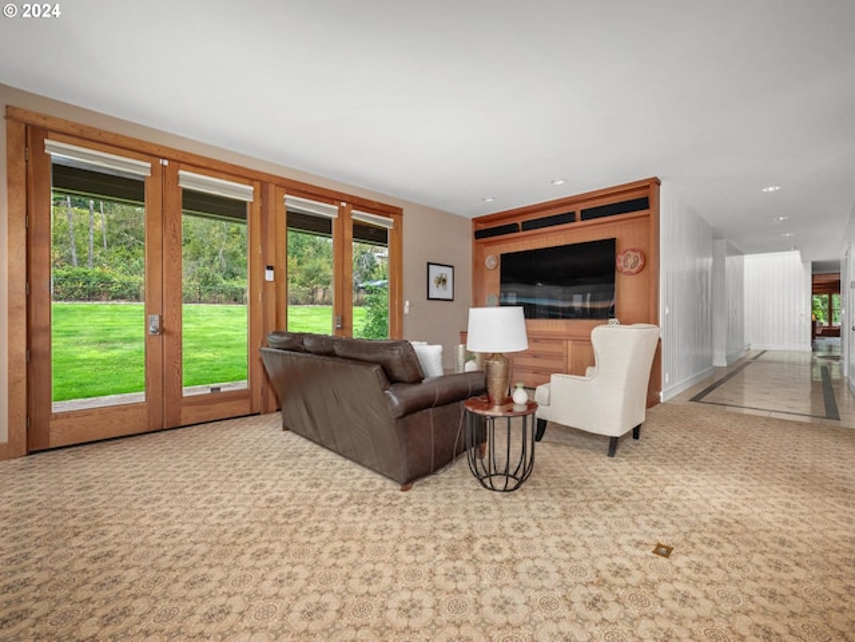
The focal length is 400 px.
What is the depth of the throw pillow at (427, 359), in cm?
275.6
